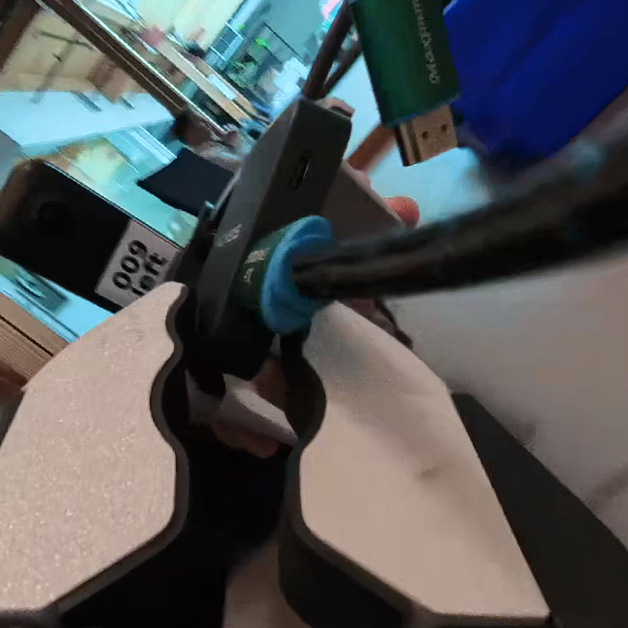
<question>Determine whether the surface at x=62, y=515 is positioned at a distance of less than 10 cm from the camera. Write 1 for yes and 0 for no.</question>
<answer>1</answer>
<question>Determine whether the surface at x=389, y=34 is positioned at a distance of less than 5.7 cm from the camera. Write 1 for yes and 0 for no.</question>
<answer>0</answer>
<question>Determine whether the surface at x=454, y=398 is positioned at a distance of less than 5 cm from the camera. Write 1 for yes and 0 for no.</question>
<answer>0</answer>
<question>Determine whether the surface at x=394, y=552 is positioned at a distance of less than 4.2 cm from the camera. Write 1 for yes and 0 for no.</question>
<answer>0</answer>
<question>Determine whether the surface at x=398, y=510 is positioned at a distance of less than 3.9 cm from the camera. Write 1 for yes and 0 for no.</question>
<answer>0</answer>
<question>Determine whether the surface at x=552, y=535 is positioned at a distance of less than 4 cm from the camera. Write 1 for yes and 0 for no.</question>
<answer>0</answer>
